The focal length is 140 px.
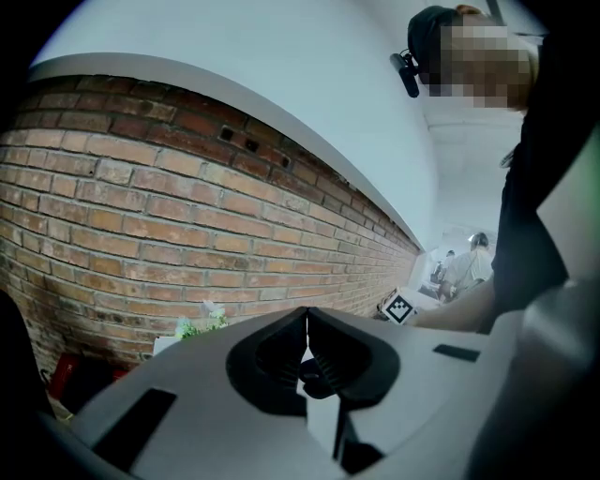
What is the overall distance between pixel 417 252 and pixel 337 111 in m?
2.920

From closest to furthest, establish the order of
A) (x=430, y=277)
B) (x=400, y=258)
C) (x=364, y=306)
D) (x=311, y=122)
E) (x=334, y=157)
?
(x=311, y=122), (x=334, y=157), (x=364, y=306), (x=400, y=258), (x=430, y=277)

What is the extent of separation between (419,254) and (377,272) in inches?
80.37

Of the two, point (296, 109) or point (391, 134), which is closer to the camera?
point (296, 109)

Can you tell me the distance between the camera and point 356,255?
818 millimetres

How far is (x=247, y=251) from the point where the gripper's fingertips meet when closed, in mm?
363

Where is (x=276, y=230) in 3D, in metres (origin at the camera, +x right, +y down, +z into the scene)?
(-0.088, -0.030, 0.468)

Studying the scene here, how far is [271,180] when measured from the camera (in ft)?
1.370

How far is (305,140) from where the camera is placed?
0.357m

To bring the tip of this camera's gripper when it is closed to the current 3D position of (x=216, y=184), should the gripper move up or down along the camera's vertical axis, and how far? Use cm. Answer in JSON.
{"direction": "up", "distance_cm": 20.0}

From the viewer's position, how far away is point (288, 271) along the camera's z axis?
538 mm

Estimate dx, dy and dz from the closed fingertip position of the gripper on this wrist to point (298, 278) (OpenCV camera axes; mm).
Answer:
(-23, 114, 468)

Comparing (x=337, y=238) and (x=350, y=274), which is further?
(x=350, y=274)

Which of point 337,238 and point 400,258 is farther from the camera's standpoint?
point 400,258

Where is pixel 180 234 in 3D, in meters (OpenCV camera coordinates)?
(-0.317, -0.011, 0.301)

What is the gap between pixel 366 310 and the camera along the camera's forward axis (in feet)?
3.907

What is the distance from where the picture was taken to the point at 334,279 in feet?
2.416

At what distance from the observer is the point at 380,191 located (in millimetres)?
559

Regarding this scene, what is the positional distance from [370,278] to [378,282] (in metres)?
0.220

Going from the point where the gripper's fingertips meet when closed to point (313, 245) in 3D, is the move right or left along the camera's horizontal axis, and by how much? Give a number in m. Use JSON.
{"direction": "right", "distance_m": 0.040}

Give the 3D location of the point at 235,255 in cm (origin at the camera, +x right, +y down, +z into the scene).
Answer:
(-20.3, 5.0, 40.5)

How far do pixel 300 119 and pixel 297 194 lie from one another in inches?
9.69

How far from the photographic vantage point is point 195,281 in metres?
0.345

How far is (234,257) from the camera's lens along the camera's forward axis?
404 millimetres

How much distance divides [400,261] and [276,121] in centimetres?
185.9

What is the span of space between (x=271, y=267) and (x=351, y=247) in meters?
0.469

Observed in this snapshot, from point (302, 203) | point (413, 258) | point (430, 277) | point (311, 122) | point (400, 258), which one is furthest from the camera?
point (430, 277)
